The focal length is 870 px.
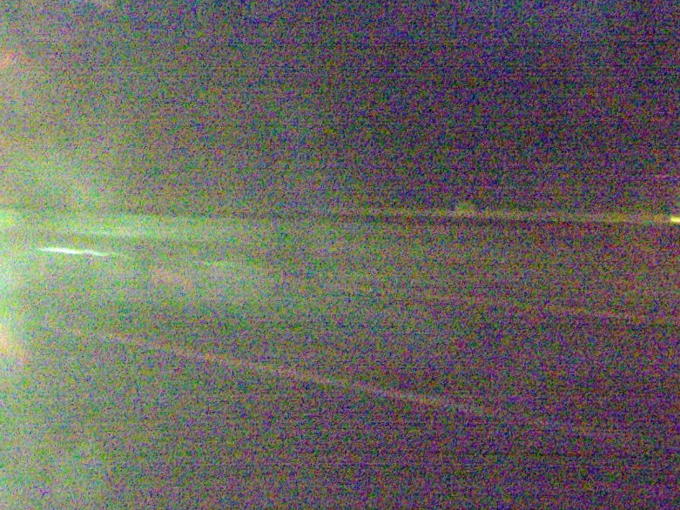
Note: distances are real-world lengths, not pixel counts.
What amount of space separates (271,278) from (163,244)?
3.63 meters

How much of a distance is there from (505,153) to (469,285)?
45.9m

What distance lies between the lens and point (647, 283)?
31.8 feet

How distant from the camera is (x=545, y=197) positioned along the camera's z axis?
50.3 meters

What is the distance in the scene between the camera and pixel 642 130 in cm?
5673

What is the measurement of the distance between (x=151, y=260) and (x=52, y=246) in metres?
3.23

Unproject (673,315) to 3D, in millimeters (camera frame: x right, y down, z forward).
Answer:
(3524, 609, 9254)

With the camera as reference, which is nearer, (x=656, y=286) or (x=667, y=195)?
(x=656, y=286)

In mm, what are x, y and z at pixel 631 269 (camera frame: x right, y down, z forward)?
(3297, 146, 9850)

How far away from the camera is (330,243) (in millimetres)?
12837

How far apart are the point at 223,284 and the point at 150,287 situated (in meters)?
0.96

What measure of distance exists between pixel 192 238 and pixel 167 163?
170 ft

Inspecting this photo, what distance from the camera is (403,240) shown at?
1201 cm

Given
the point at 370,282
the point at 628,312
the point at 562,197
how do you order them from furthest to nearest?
the point at 562,197, the point at 370,282, the point at 628,312

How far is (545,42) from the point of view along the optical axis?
221 ft

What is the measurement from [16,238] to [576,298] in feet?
41.8

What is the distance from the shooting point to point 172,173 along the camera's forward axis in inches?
2579

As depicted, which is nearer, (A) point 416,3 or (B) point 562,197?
(B) point 562,197

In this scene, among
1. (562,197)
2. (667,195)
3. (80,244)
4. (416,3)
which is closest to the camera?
(80,244)

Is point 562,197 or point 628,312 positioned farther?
point 562,197

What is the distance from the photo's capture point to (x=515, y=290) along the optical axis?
10638 millimetres

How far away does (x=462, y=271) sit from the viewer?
1125 cm

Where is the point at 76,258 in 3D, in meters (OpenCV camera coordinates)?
(-4.88, 0.05, 16.21)
